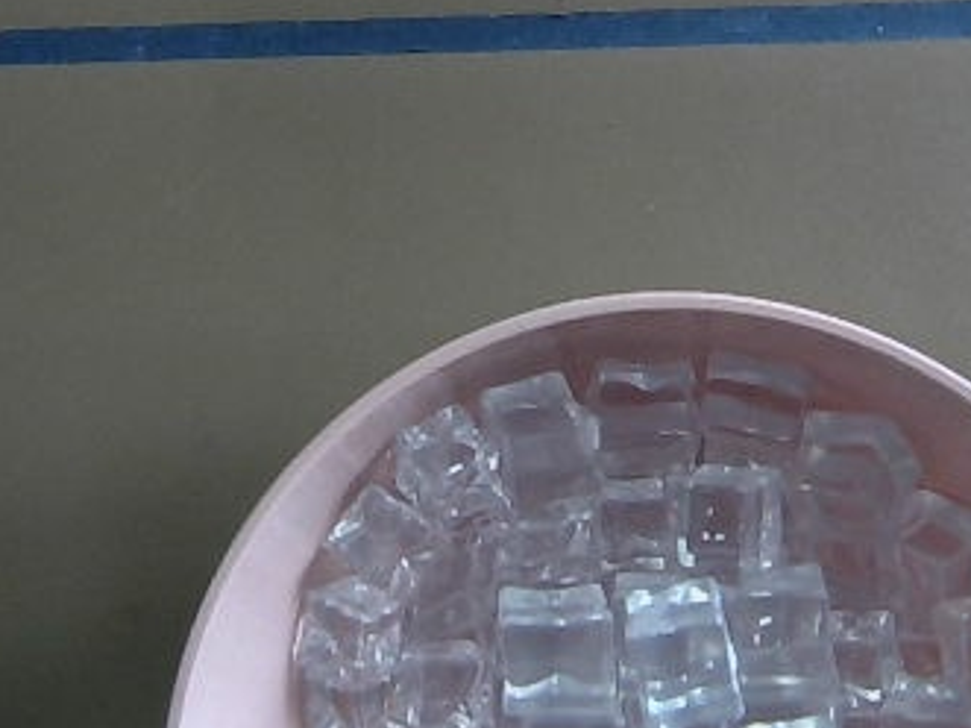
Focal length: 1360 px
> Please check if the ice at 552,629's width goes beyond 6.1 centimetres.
no
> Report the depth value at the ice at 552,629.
300 millimetres
